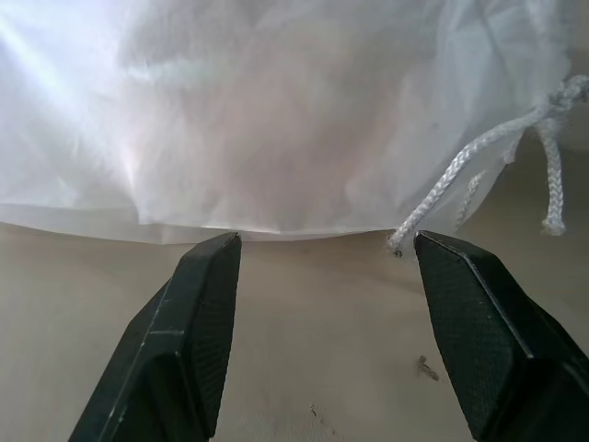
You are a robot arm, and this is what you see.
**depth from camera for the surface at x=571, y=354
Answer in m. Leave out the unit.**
0.056

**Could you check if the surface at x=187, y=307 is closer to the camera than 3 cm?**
No.

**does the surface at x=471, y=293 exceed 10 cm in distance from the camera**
No.

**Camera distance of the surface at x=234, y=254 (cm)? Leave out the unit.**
9.1

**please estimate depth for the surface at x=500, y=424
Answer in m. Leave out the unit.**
0.063

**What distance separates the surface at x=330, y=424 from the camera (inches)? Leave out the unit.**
3.7

